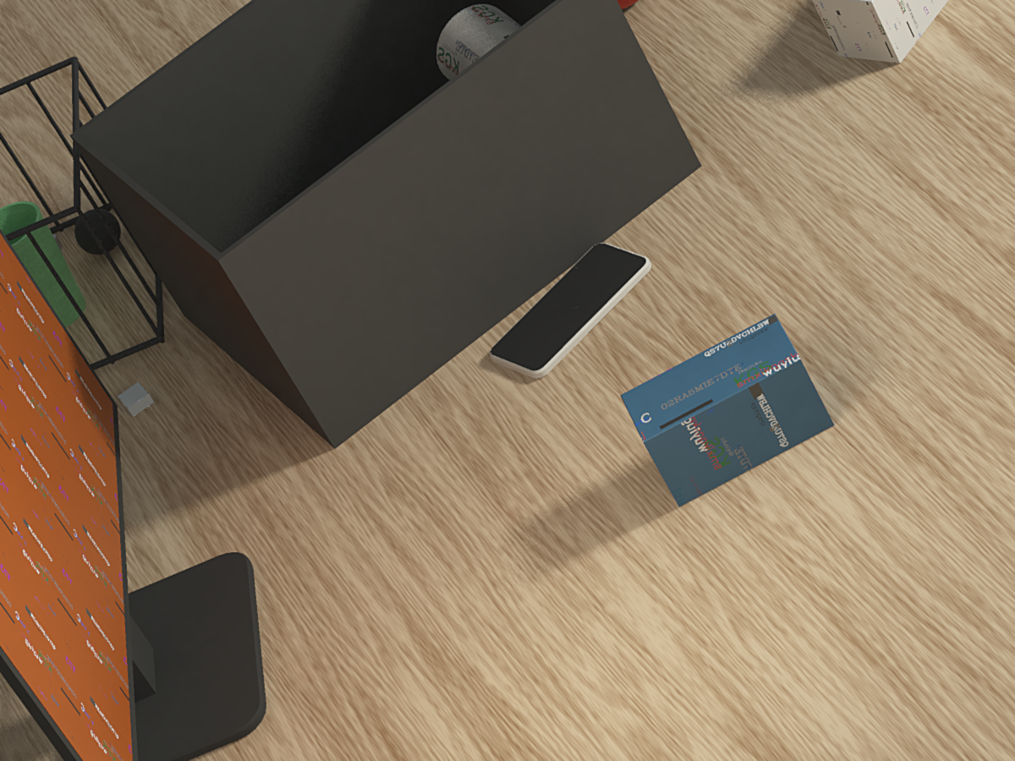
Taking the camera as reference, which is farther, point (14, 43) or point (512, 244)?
point (14, 43)

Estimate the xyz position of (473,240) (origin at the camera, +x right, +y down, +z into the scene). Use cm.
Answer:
(-2.9, -11.7, 339.8)

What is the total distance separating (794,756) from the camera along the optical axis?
292.1 cm

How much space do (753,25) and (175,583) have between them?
732 millimetres

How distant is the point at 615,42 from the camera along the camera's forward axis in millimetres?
3391

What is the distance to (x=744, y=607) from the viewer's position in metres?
3.06

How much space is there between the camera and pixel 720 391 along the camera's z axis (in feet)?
10.28

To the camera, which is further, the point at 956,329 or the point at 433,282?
the point at 433,282

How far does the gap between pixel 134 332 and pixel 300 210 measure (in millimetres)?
407

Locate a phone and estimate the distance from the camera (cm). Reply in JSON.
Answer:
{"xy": [570, 309], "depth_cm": 340.1}

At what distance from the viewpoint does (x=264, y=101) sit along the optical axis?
11.791 ft

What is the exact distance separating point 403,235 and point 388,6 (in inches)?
13.18

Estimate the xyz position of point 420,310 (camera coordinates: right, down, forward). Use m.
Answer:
(-0.072, -0.058, 3.400)

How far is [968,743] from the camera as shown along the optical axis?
2.86 m

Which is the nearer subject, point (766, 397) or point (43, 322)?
point (766, 397)

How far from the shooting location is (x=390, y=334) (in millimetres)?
3394

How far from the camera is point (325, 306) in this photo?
335.1cm

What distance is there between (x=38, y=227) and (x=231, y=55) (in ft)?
0.74
